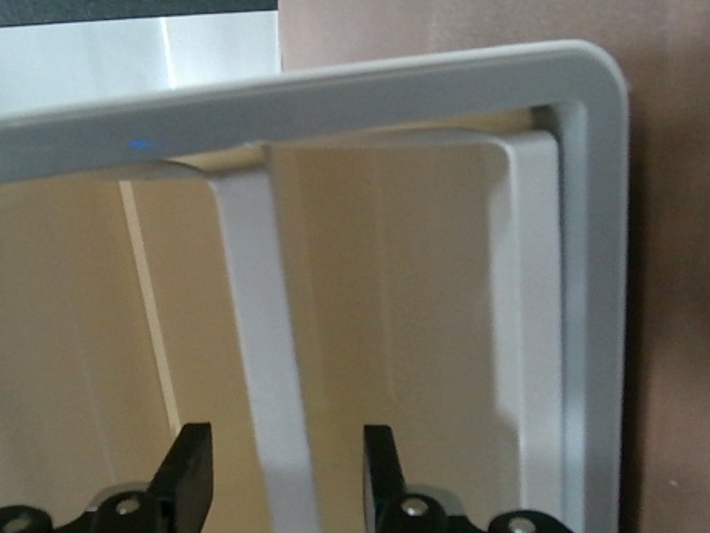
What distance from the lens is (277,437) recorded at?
0.447 feet

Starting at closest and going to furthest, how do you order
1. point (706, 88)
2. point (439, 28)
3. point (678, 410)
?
point (706, 88) < point (678, 410) < point (439, 28)

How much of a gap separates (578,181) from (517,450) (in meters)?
0.073

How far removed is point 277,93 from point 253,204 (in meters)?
0.023

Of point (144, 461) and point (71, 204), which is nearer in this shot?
point (71, 204)

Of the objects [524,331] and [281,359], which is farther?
[524,331]

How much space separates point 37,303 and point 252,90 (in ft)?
0.287

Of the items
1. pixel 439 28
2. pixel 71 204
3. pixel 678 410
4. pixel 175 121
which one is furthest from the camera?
pixel 439 28

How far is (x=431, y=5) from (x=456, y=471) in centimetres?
18.0

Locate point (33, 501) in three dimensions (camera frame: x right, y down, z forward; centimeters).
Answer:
(-7.6, 5.5, 13.8)

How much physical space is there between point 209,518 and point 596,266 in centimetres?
22.8

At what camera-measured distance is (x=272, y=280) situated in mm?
126

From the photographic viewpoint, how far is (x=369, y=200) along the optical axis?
0.769ft

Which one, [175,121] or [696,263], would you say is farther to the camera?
[696,263]

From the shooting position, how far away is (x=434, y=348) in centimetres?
21.1

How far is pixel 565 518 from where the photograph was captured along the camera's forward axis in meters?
0.166

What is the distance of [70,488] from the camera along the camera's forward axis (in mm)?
159

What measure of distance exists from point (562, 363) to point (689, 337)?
0.029m

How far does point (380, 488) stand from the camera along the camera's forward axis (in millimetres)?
130

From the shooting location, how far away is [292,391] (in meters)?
0.134

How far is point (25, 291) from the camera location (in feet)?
0.473

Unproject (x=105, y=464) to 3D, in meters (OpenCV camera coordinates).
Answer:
(-0.081, 0.064, 0.190)

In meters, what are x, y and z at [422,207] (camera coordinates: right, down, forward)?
(0.021, -0.019, 0.194)
